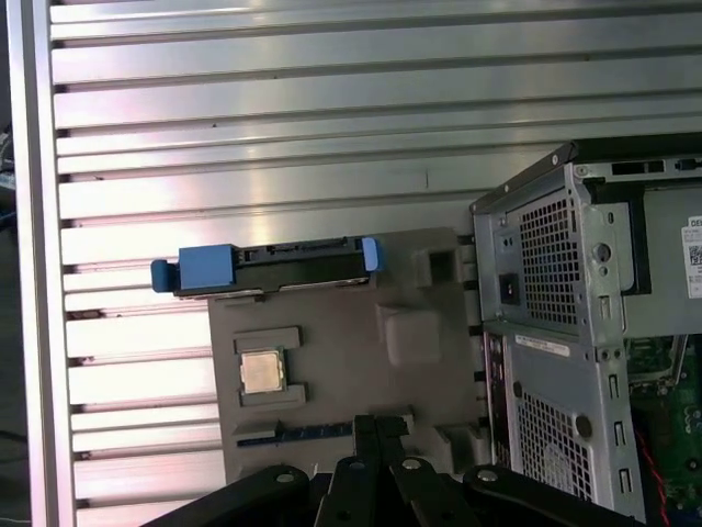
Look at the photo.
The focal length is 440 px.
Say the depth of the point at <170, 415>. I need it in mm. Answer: Somewhere near 371 millimetres.
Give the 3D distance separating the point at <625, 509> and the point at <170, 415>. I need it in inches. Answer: It comes to 13.0 inches.
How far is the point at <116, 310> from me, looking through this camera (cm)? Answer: Approximately 37.6 centimetres.
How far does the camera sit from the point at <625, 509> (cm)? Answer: About 20.3 centimetres.
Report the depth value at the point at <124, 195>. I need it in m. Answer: The point at <124, 195> sits about 0.379 metres away.
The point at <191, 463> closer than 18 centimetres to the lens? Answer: No
